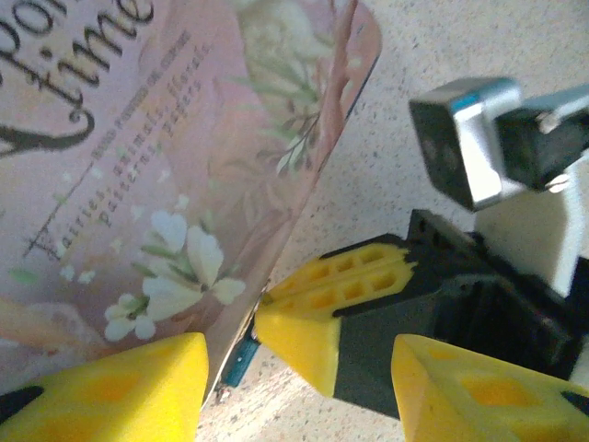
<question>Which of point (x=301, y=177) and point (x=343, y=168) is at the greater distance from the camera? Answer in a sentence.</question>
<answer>The farther one is point (x=343, y=168).</answer>
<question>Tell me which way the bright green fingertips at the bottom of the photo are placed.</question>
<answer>The fingertips at the bottom are yellow, not green, with one at the left and one at the right.</answer>
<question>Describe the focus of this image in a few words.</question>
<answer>Soft and slightly blurry</answer>
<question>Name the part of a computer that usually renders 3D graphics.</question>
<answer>The graphics card (GPU)</answer>
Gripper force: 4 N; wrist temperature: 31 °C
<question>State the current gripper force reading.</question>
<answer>4 N</answer>
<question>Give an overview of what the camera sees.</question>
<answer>A pinkish book or folder with printed lettering and pale painted flowers lies on a speckled light surface. A black robotic gripper with a yellow ribbed fingertip reaches its edge from the right, next to a small teal object. Two more yellow fingertips show at the bottom of the view.</answer>
